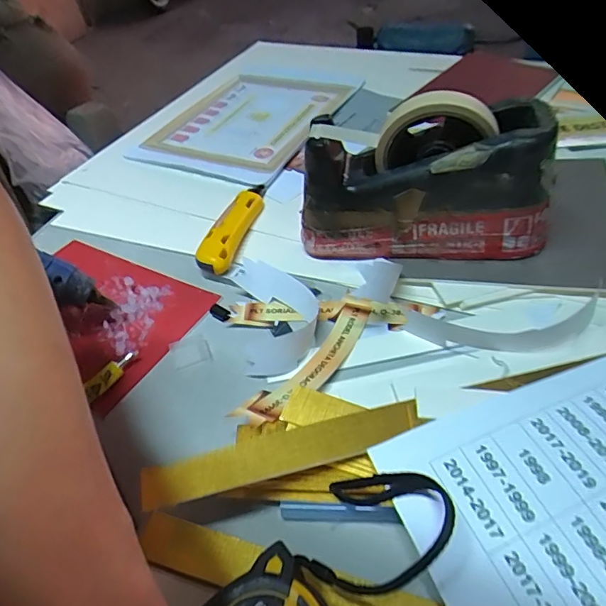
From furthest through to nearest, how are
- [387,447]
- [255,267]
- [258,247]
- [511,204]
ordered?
[258,247]
[255,267]
[511,204]
[387,447]

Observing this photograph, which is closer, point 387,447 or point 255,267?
point 387,447

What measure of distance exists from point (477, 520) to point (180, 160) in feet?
1.696

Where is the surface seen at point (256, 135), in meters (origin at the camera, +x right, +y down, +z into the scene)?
(-0.061, -0.222, 0.648)

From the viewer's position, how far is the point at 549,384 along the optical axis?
0.998 feet

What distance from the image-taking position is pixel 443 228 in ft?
1.337

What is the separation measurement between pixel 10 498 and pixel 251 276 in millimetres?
288

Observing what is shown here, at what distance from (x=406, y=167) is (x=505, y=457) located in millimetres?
229

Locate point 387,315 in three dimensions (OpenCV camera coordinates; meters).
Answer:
(0.070, 0.010, 0.403)

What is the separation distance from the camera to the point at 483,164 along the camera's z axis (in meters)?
0.361

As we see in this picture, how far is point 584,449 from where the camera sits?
27.2 cm

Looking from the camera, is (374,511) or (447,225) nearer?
(374,511)

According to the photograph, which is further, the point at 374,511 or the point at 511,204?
the point at 511,204

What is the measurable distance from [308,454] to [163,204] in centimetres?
38.4

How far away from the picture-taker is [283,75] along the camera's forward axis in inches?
31.05

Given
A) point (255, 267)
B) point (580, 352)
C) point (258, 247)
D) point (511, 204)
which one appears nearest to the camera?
point (580, 352)

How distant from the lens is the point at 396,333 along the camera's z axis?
0.388 metres

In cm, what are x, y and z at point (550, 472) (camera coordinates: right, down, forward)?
(13.3, 9.1, 26.4)

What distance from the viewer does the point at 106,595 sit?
151 mm

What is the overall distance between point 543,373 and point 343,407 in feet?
0.434

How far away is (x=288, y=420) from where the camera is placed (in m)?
0.297

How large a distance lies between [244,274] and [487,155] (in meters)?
0.218

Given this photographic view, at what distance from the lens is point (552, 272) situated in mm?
398
